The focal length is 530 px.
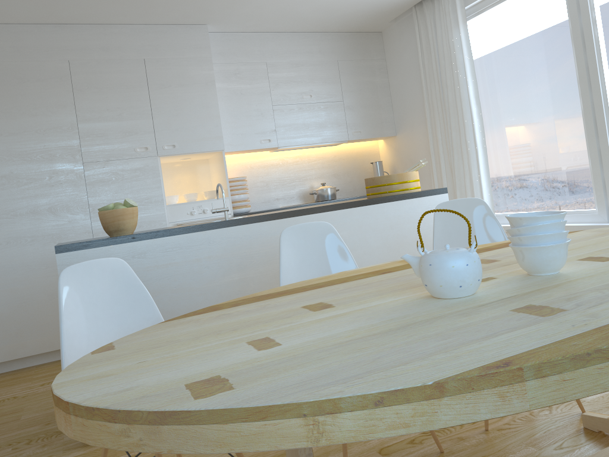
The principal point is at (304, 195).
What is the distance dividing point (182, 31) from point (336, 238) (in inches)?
122

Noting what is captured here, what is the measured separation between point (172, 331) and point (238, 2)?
364 centimetres

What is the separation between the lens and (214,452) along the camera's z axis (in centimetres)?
76

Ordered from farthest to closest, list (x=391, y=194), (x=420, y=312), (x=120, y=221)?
1. (x=391, y=194)
2. (x=120, y=221)
3. (x=420, y=312)

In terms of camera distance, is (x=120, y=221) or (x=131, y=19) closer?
(x=120, y=221)

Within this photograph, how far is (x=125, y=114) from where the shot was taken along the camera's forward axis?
14.6 ft

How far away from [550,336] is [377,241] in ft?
7.95

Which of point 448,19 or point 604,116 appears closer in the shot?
point 604,116

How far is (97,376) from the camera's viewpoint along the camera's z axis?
101cm

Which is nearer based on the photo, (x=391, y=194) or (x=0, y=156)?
(x=391, y=194)

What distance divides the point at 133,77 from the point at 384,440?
360 cm

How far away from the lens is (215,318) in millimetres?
1396

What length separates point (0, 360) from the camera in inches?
157

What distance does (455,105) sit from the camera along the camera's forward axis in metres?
4.74

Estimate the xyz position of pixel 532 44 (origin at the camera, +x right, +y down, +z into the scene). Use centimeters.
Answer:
(178, -118, 411)

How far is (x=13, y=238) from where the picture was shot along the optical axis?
408 cm

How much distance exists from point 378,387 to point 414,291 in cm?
65

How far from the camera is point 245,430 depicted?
75 cm

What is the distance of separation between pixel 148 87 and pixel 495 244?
3446 mm

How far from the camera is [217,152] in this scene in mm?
4868

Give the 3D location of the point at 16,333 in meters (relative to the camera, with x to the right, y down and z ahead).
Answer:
(-2.22, 1.06, 4.05)

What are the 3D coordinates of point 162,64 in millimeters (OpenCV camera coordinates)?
(-1249, -1146, 4617)

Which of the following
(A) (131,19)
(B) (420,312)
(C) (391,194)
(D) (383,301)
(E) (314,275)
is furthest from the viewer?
(A) (131,19)
